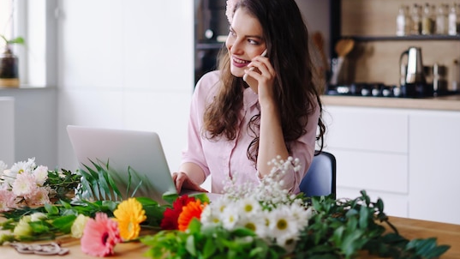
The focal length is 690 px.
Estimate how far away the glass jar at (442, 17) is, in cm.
407.0
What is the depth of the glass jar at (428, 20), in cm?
409.8
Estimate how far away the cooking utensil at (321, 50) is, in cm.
431.8
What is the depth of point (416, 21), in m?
4.164
